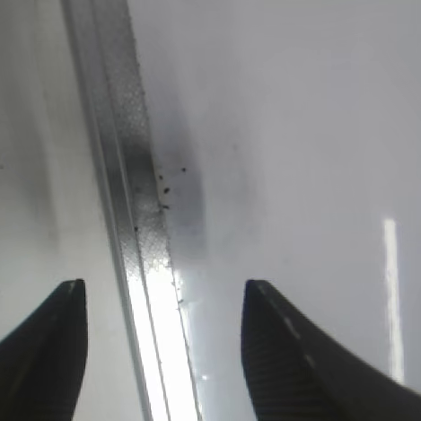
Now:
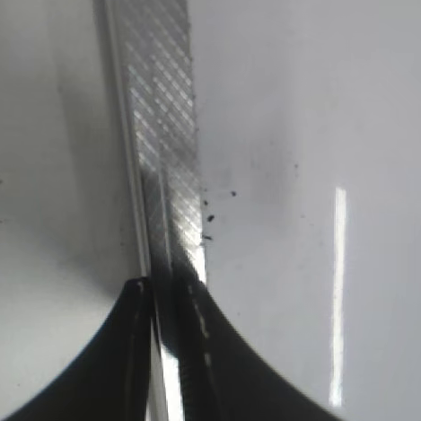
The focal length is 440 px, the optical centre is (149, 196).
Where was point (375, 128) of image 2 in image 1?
[299, 114]
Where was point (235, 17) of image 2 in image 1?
[169, 34]
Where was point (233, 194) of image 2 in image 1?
[184, 170]
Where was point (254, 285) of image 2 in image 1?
[212, 248]
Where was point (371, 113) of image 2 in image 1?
[293, 102]
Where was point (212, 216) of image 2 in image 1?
[167, 189]
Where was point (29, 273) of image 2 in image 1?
[25, 239]
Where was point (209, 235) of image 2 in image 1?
[166, 205]
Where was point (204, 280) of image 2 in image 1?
[166, 242]
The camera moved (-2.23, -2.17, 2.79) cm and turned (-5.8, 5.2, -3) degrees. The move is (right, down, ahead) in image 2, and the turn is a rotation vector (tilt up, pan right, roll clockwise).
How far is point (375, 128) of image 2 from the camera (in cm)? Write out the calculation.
In image 1: (299, 114)
Lens distortion: small
With the camera's turn undone = (299, 114) rotated by (5.8, -5.2, 3) degrees = (264, 77)
Shift in x = 264 − 375 = -111 px
Pixels from centre = 264 − 149 = 115 px
Depth = (focal length × move right − pixels from centre × move ahead) ÷ shift = (440 × (-2.23) − 115 × 2.79) ÷ (-111) = (-981.2 − 320.85) ÷ (-111) = -1302.05 ÷ (-111) = 11.7 cm
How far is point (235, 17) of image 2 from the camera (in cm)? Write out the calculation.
In image 1: (169, 34)
Lens distortion: small
With the camera's turn undone = (169, 34) rotated by (5.8, -5.2, 3) degrees = (139, -18)
Shift in x = 139 − 235 = -96 px
Pixels from centre = 139 − 149 = -10 px
Depth = (focal length × move right − pixels from centre × move ahead) ÷ shift = (440 × (-2.23) − (-10) × 2.79) ÷ (-96) = (-981.2 − (-27.9)) ÷ (-96) = -953.3 ÷ (-96) = 9.9 cm
